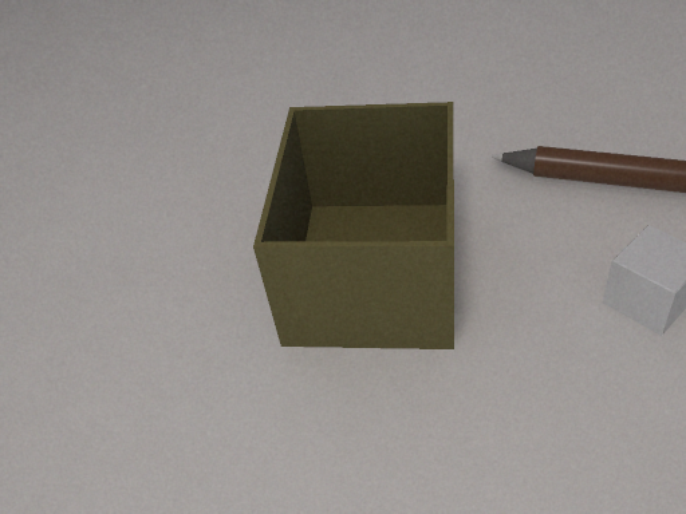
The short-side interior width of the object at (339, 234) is 65 millimetres.
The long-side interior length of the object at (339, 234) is 80 millimetres.
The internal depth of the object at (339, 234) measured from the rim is 56 millimetres.
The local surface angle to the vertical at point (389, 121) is 0°.
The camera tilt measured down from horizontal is 46°.
